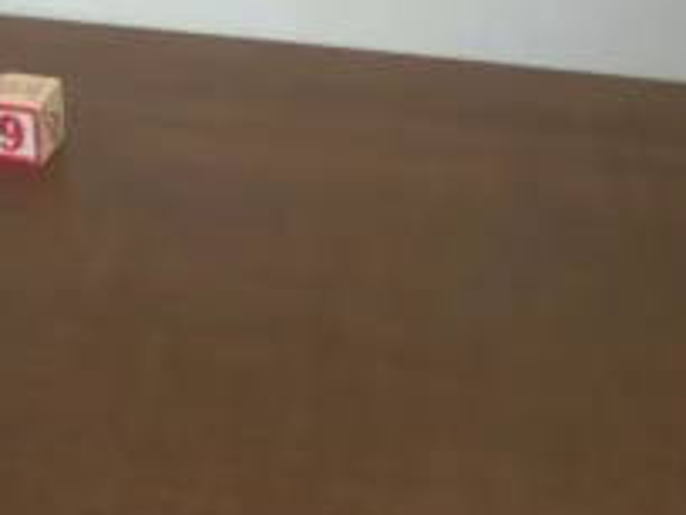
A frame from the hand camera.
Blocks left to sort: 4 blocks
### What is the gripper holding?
No gripper is visible in the view, and nothing is seen being held.

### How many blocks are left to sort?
4 blocks

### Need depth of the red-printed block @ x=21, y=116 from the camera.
About 0.472 m from the camera.

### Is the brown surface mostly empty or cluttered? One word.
Empty

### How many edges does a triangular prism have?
Nine edges

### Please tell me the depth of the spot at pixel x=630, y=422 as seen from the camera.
The spot at pixel x=630, y=422 sits about 0.386 m away.

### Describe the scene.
A wooden block with a red-printed character sits at the left edge of a dark brown surface, partly cut off by the frame. The rest of the surface is empty, and a pale background shows along the top.

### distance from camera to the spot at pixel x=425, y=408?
Roughly 0.381 m from the viewpoint.

